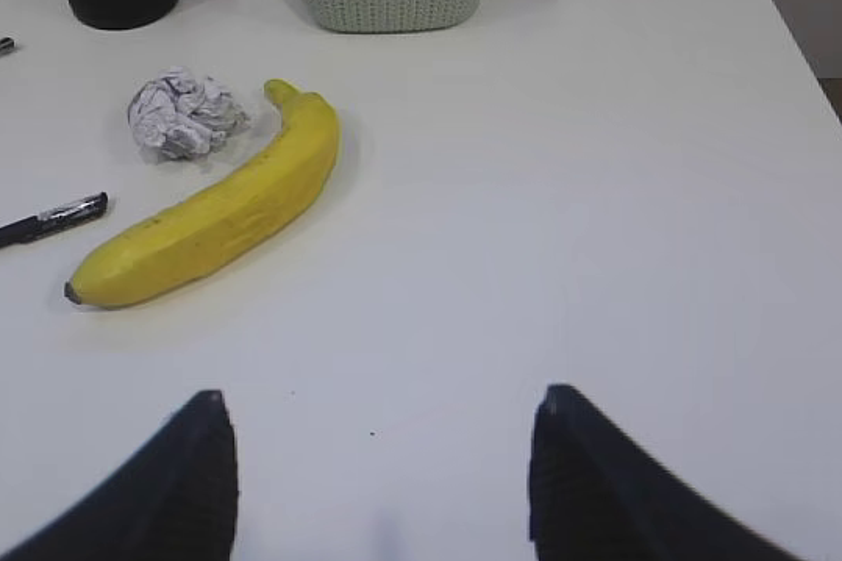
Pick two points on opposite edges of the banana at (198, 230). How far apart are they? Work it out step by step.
Physical size: about 16.4 cm
Edges: (120, 307), (328, 105)
Apparent size = sqrt((328 - 120)^2 + (307 - 105)^2) = 290 px
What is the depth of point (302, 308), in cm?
39.9
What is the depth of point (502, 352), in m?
0.38
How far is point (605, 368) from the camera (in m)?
0.37
